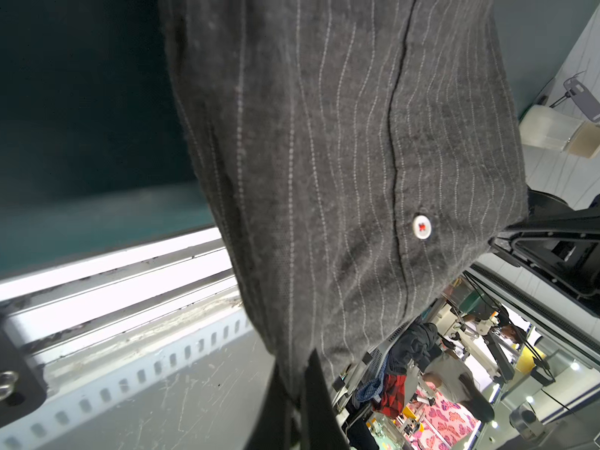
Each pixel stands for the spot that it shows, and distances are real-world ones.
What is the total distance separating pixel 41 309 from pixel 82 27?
11.4cm

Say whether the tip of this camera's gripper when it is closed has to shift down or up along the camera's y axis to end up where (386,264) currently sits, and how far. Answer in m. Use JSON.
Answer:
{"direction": "up", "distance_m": 0.026}

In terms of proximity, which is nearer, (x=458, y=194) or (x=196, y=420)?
(x=458, y=194)

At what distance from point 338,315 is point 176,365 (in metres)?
0.137

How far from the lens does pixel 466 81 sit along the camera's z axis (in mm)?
169

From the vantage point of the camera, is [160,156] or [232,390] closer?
[160,156]

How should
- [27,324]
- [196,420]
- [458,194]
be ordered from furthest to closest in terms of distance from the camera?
[196,420], [458,194], [27,324]

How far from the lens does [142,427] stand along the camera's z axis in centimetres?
21.1

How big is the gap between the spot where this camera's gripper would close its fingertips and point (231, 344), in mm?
152

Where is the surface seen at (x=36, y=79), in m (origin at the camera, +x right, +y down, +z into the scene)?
(-0.084, -0.043, 0.076)

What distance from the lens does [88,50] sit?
0.079 meters

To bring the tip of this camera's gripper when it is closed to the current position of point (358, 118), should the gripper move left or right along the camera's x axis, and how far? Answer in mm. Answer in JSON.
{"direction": "right", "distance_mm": 32}

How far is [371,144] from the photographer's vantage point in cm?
13.6

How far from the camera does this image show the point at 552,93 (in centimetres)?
41.9

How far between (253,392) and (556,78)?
0.623 metres

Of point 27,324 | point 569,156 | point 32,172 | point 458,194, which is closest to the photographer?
point 32,172

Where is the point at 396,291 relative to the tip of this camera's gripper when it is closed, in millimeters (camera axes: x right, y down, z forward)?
(65, -10, 68)

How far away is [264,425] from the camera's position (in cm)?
6.4

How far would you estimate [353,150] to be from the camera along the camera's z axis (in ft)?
0.418

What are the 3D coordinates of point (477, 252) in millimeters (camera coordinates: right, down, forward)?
(130, 19, 189)

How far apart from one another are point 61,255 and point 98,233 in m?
0.016

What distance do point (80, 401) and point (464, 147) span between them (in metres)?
0.282

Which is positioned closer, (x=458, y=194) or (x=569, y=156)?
(x=458, y=194)

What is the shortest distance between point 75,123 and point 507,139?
0.262 m

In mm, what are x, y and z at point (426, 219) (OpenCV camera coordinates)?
(81, -3, 165)

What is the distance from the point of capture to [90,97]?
0.086 metres

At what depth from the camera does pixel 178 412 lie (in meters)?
0.232
